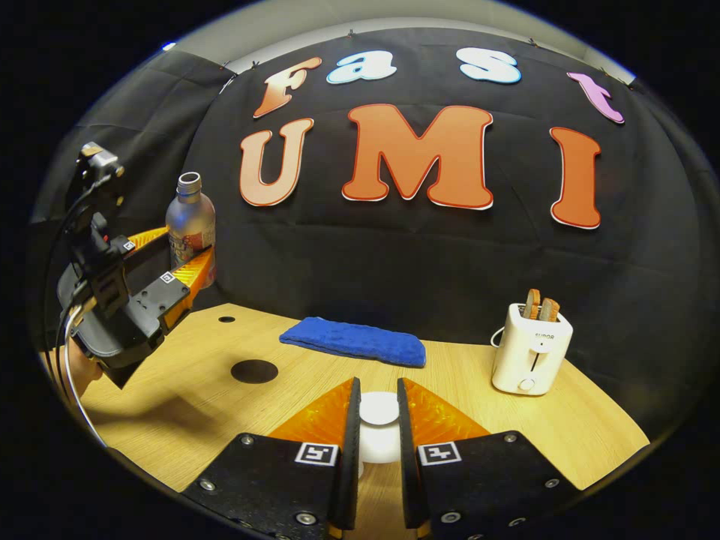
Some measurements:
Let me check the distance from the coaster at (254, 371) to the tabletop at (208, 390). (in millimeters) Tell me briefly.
About 119 mm, straight-line.
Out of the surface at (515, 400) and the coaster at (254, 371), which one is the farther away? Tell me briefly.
Probably the coaster at (254, 371).
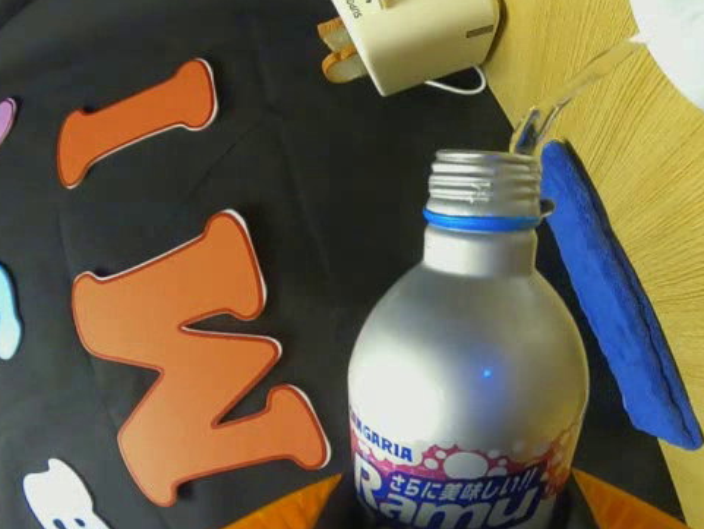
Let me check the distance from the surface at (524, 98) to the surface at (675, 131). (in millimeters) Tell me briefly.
About 290 mm, straight-line.
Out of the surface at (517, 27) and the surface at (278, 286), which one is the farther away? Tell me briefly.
Probably the surface at (278, 286).
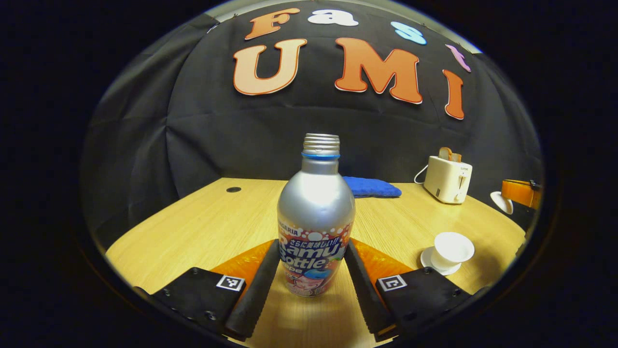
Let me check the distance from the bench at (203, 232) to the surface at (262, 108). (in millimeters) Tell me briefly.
About 453 mm, straight-line.
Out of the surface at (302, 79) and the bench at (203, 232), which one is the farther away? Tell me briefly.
Probably the surface at (302, 79).
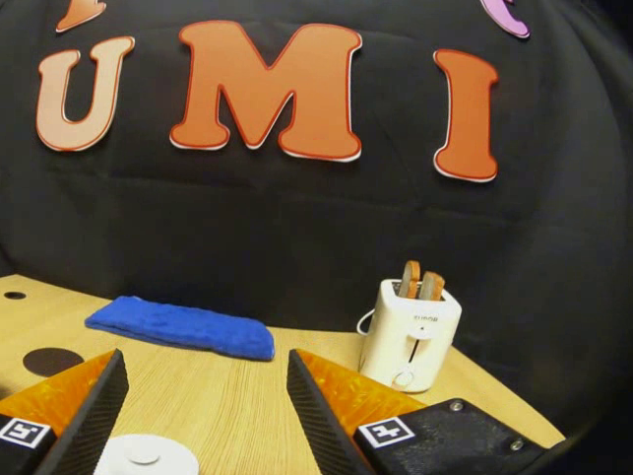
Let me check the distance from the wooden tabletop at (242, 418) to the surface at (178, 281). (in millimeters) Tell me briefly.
About 392 mm, straight-line.
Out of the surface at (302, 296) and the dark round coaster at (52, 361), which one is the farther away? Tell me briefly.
Probably the surface at (302, 296).
